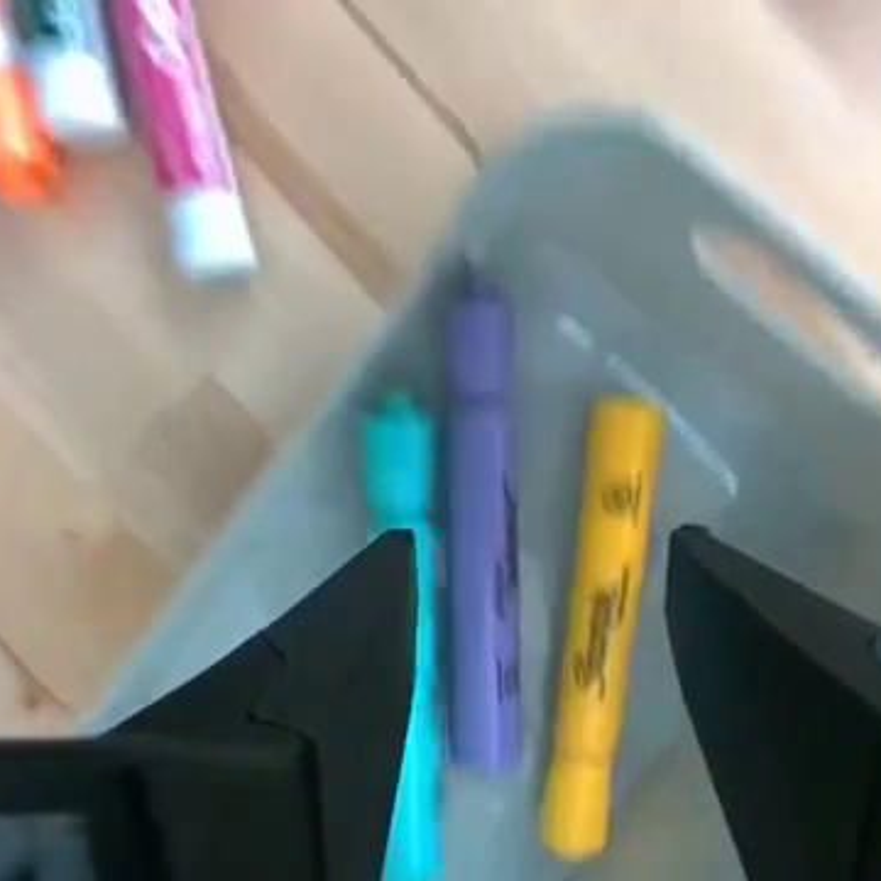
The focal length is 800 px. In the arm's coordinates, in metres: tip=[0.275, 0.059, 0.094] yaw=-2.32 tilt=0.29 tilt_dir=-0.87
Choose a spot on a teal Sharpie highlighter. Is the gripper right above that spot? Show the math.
Teal Sharpie highlighter: pixel (400, 427)
Going straight down, the gripper lands at: (512, 484)
Gap right in the image: about -0.026 m
Gap up in the image: about 0.014 m
Image right, in the arm's axes = (cos(yaw), sin(yaw)) = (cos(-2.32), sin(-2.32)) = (-0.681, -0.732)
Image up, in the arm's axes = (-sin(yaw), cos(yaw)) = (0.732, -0.681)
Move = gap right * image right + gap up * image up = -0.026 * (-0.681, -0.732) + 0.014 * (0.732, -0.681) = (0.028, 0.009) m
Target = tip + move = (0.275, 0.059) + (0.028, 0.009) = (0.303, 0.068) m
Length of the move = sqrt(0.028^2 + 0.009^2) = 0.029 m
Lined up (within 0.02 m)? 0.029 >= 0.02, so no
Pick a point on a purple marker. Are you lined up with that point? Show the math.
Purple marker: pixel (480, 529)
Going straight down, the gripper lands at: (512, 484)
Gap right in the image: about -0.007 m
Gap up in the image: about -0.011 m
Image right, in the arm's axes = (cos(yaw), sin(yaw)) = (cos(-2.32), sin(-2.32)) = (-0.681, -0.732)
Image up, in the arm's axes = (-sin(yaw), cos(yaw)) = (0.732, -0.681)
Move = gap right * image right + gap up * image up = -0.007 * (-0.681, -0.732) + (-0.011) * (0.732, -0.681) = (-0.003, 0.013) m
Target = tip + move = (0.275, 0.059) + (-0.003, 0.013) = (0.272, 0.072) m
Length of the move = sqrt((-0.003)^2 + 0.013^2) = 0.013 m
Lined up (within 0.02 m)? 0.013 < 0.02, so yes
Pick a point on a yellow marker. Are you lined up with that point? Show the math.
Yellow marker: pixel (627, 419)
Going straight down, the gripper lands at: (512, 484)
Gap right in the image: about 0.027 m
Gap up in the image: about 0.016 m
Image right, in the arm's axes = (cos(yaw), sin(yaw)) = (cos(-2.32), sin(-2.32)) = (-0.681, -0.732)
Image up, in the arm's axes = (-sin(yaw), cos(yaw)) = (0.732, -0.681)
Move = gap right * image right + gap up * image up = 0.027 * (-0.681, -0.732) + 0.016 * (0.732, -0.681) = (-0.007, -0.031) m
Target = tip + move = (0.275, 0.059) + (-0.007, -0.031) = (0.268, 0.028) m
Length of the move = sqrt((-0.007)^2 + (-0.031)^2) = 0.032 m
Lined up (within 0.02 m)? 0.032 >= 0.02, so no
